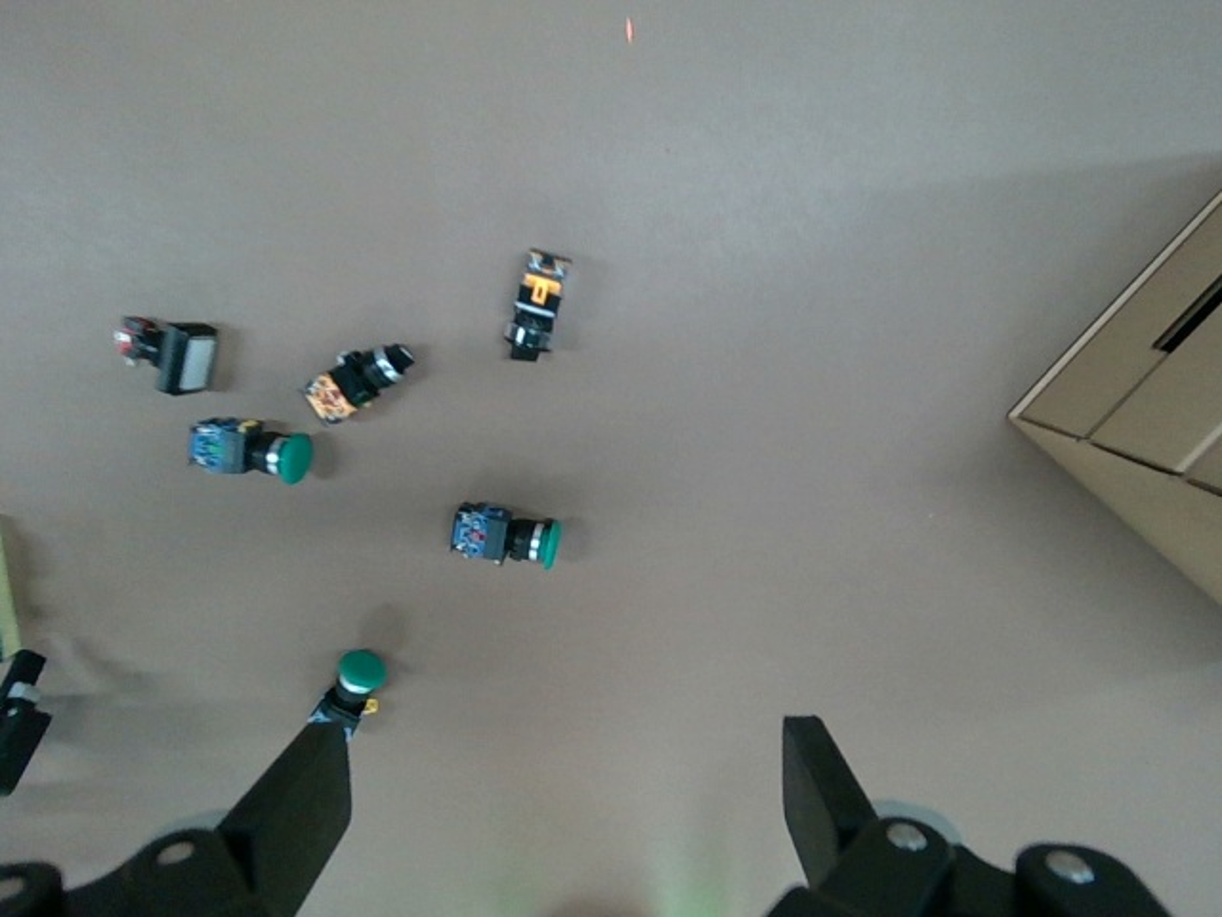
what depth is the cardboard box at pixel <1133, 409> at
44.4 cm
